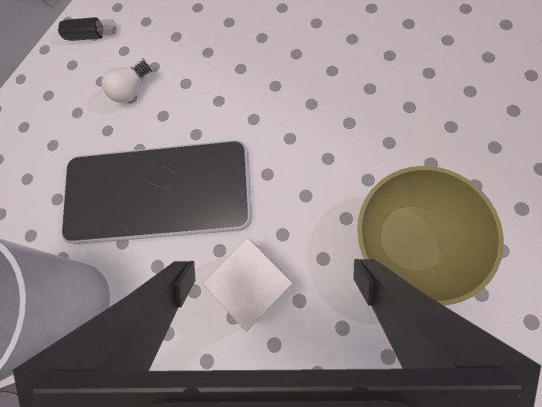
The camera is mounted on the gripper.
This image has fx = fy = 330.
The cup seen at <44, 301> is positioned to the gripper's left.
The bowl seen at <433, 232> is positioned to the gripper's right.
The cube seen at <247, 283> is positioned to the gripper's left.
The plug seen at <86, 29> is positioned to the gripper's left.
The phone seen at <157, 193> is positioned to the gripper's left.
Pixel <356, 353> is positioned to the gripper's right.
